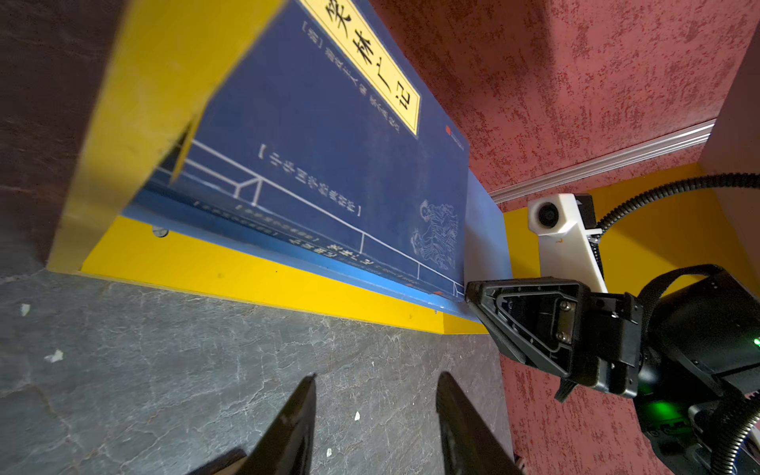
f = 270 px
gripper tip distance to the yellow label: 156 millimetres
